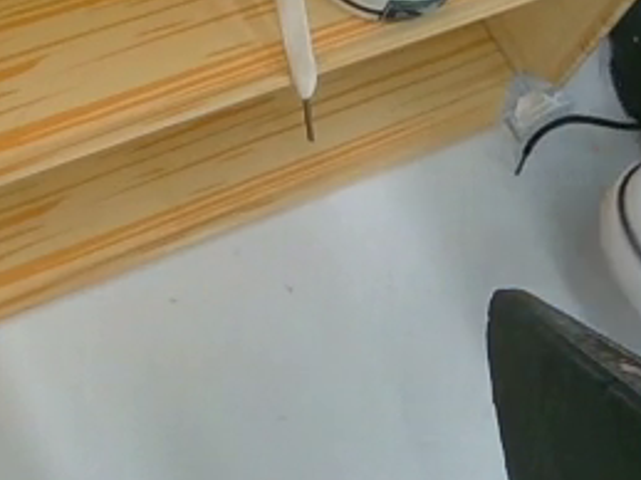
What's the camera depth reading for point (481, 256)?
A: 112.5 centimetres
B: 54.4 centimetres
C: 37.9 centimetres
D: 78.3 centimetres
B
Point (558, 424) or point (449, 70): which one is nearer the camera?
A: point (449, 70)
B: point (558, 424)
B
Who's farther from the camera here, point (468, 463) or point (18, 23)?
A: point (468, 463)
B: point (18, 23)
A
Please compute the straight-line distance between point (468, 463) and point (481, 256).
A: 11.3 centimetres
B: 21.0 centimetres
A
